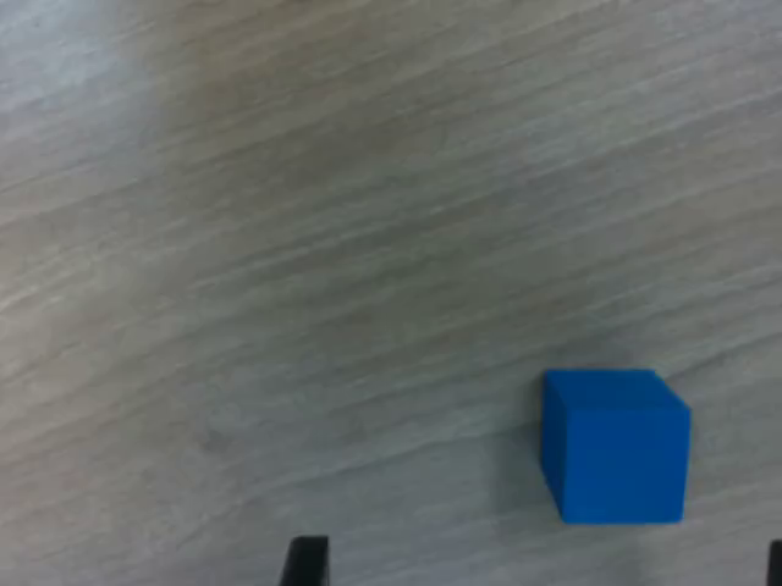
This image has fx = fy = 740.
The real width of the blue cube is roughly 33 millimetres.
